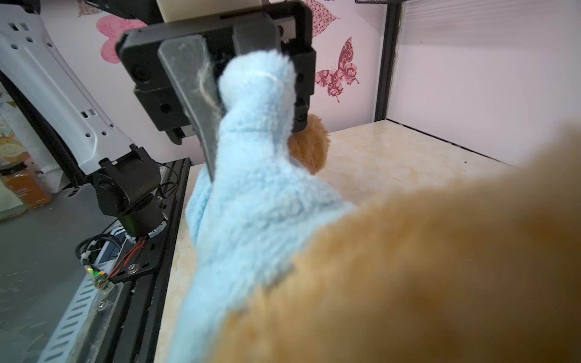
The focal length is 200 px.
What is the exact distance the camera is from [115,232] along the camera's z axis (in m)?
0.407

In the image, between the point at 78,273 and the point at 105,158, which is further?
the point at 78,273

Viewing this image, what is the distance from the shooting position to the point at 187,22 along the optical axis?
0.325 feet

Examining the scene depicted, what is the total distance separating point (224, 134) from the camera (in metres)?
0.062

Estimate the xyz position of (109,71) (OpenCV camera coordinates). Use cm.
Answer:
(-44.4, -24.1, 52.3)

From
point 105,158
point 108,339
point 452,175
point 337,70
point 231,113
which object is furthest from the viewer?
point 337,70

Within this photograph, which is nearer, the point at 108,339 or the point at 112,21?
the point at 108,339

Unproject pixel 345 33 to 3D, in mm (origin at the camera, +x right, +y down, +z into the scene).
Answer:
(204, -417, 652)

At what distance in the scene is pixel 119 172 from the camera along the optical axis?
0.308m

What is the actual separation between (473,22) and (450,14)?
0.219ft

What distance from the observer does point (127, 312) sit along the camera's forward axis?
274 millimetres

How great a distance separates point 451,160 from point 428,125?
199 mm

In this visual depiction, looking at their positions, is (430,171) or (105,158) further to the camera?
(430,171)

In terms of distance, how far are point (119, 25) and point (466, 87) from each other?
34.80 inches

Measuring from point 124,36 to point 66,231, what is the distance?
52.8 centimetres

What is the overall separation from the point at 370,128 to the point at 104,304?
76.3 cm

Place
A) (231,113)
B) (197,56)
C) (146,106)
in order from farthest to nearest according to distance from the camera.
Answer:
(146,106) → (197,56) → (231,113)

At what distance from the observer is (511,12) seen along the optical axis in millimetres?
427

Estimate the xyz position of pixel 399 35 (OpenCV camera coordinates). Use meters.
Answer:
(0.391, -0.425, 0.674)

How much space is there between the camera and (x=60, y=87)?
10.28 inches

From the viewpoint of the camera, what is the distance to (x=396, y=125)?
27.50 inches

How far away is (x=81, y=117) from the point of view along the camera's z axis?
0.277 metres

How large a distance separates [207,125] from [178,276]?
0.320 m
